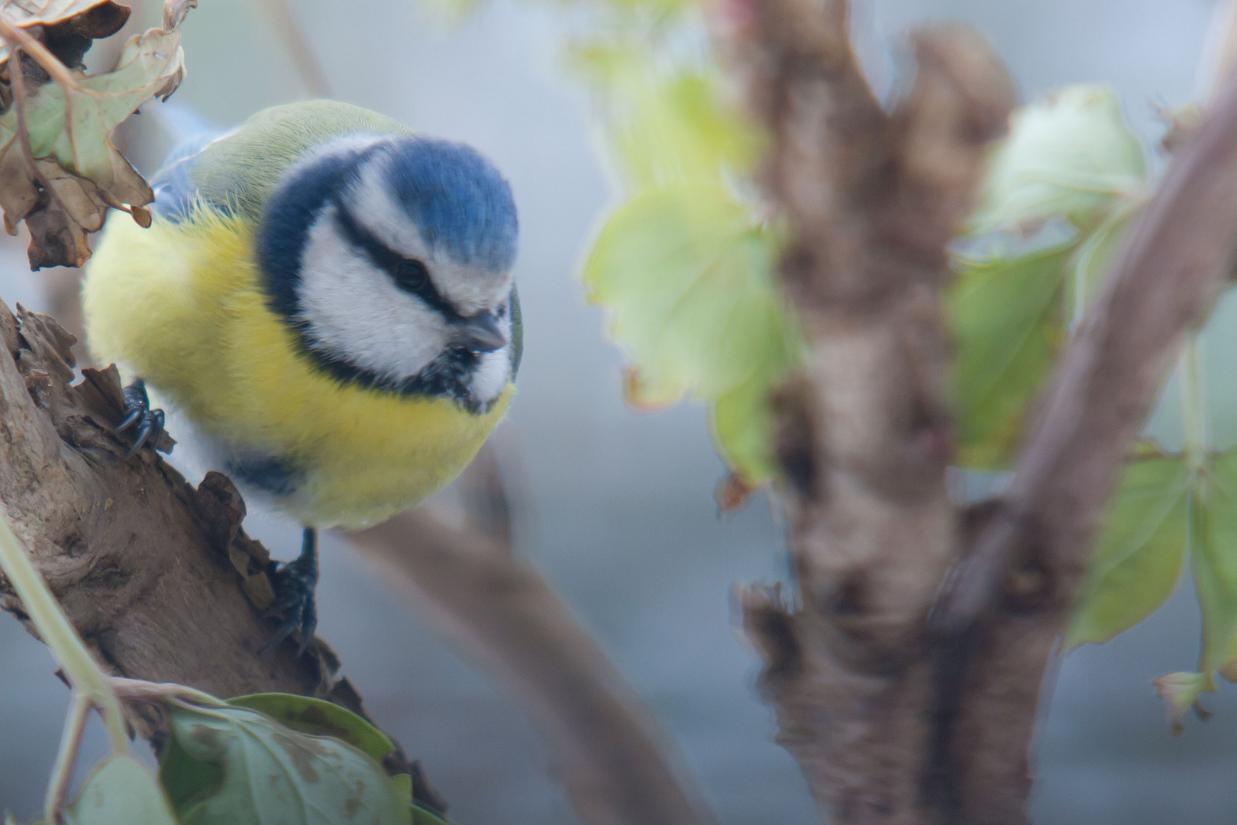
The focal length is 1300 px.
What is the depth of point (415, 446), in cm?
17.2
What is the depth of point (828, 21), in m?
0.112
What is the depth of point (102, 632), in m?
0.136
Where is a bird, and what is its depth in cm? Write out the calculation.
Location: (315, 315)
Edge pixels: (301, 104), (305, 649)
Size in pixels = √((305 - 301)² + (649 - 104)²) = 545 px
Physical size ≈ 7.0 cm
Depth = focal length · physical size / size in pixels = 1300 · 7.0 / 545 = 16.7 cm
